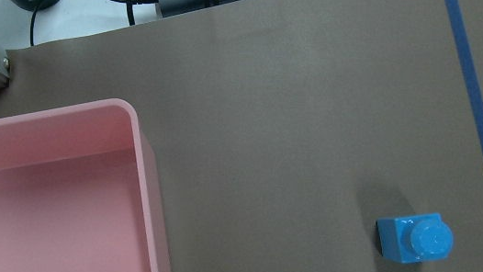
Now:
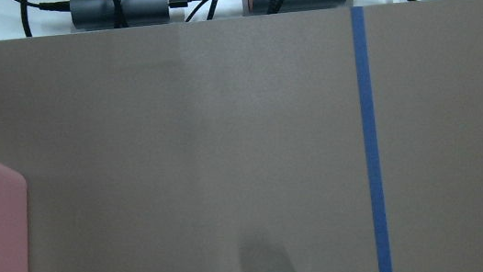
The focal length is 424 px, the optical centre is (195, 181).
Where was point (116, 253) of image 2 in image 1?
[240, 207]
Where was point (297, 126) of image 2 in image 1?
[397, 72]
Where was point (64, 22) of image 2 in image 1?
[149, 14]
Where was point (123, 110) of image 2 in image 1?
[231, 78]
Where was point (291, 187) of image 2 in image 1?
[398, 129]
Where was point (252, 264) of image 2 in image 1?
[370, 204]
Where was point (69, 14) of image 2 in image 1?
[153, 5]
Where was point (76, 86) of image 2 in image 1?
[186, 62]
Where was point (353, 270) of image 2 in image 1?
[468, 201]
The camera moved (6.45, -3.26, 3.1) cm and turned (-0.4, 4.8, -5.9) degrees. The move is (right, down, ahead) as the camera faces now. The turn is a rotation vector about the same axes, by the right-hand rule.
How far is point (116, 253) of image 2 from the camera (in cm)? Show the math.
In image 1: (240, 207)
Lens distortion: small
Corrected for the turn = (240, 207) rotated by (0.4, -4.8, 5.9) degrees = (202, 207)
Parallax in x = 202 - 116 = 86 px
Pixels from centre = 202 - 195 = 7 px
Depth = (focal length · move right - pixels from centre · move ahead) / parallax = (424 · 6.45 - 7 · 3.1) / 86 = (2734.8 - 21.7) / 86 = 2713.1 / 86 = 31.5 cm
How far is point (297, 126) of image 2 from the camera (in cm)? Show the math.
In image 1: (397, 72)
Lens distortion: small
Corrected for the turn = (397, 72) rotated by (0.4, -4.8, 5.9) degrees = (365, 92)
Parallax in x = 365 - 297 = 68 px
Pixels from centre = 365 - 195 = 170 px
Depth = (focal length · move right - pixels from centre · move ahead) / parallax = (424 · 6.45 - 170 · 3.1) / 68 = (2734.8 - 527) / 68 = 2207.8 / 68 = 32.5 cm
